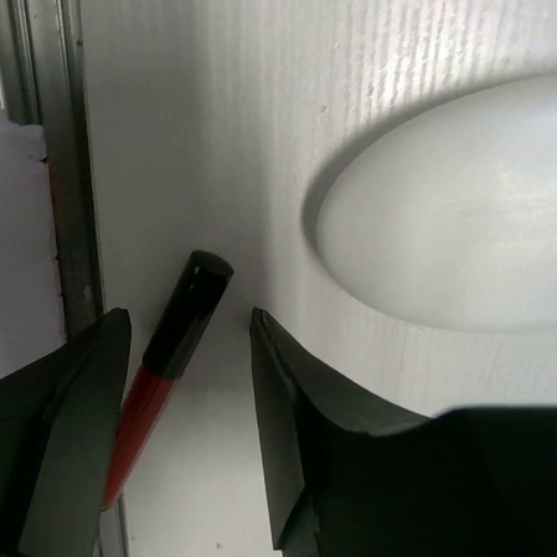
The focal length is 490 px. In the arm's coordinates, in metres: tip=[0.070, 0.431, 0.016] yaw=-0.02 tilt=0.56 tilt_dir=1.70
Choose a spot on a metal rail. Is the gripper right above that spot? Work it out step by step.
Metal rail: at (66, 147)
Going straight down, the gripper lands at: (189, 320)
Offset right in the picture ≈ -0.035 m
Offset up in the picture ≈ 0.051 m
Picture right, in the arm's axes = (cos(yaw), sin(yaw)) = (cos(-0.02), sin(-0.02)) = (1.000, -0.020)
Picture up, in the arm's axes = (-sin(yaw), cos(yaw)) = (0.020, 1.000)
Move = offset right · picture right + offset up · picture up = -0.035 · (1.000, -0.020) + 0.051 · (0.020, 1.000) = (-0.034, 0.052) m
Target = tip + move = (0.070, 0.431) + (-0.034, 0.052) = (0.036, 0.483) m
Distance to move = √((-0.034)² + 0.052²) = 0.062 m
Lined up (within 0.02 m)? 0.062 ≥ 0.02, so no
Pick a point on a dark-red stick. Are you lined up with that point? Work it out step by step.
Dark-red stick: at (168, 357)
Going straight down, the gripper lands at: (189, 320)
Offset right in the picture ≈ -0.006 m
Offset up in the picture ≈ -0.009 m
Picture right, in the arm's axes = (cos(yaw), sin(yaw)) = (cos(-0.02), sin(-0.02)) = (1.000, -0.020)
Picture up, in the arm's axes = (-sin(yaw), cos(yaw)) = (0.020, 1.000)
Move = offset right · picture right + offset up · picture up = -0.006 · (1.000, -0.020) + (-0.009) · (0.020, 1.000) = (-0.006, -0.009) m
Target = tip + move = (0.070, 0.431) + (-0.006, -0.009) = (0.064, 0.422) m
Distance to move = √((-0.006)² + (-0.009)²) = 0.011 m
Lined up (within 0.02 m)? 0.011 < 0.02, so yes
